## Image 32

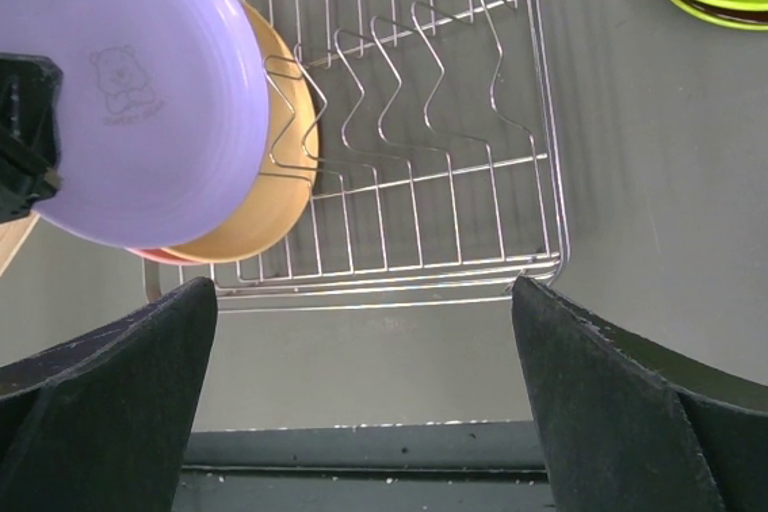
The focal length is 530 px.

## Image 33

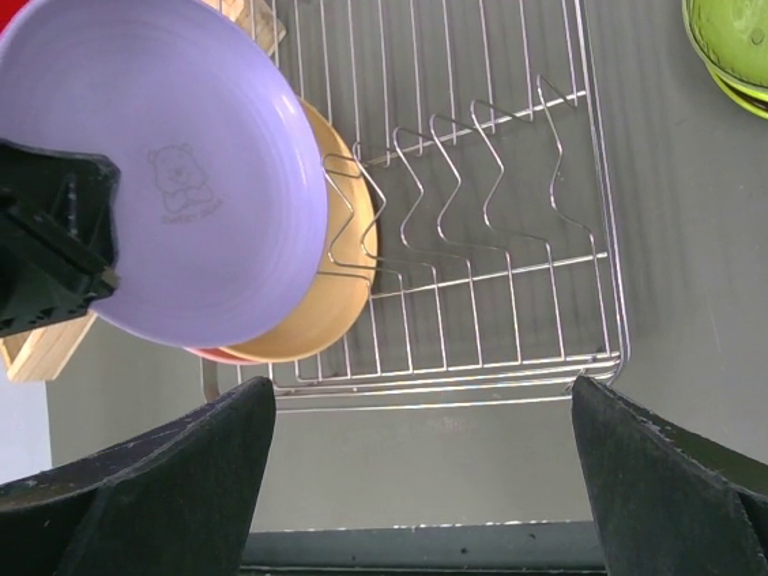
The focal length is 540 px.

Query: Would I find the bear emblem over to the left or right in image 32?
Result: left
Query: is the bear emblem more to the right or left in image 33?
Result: left
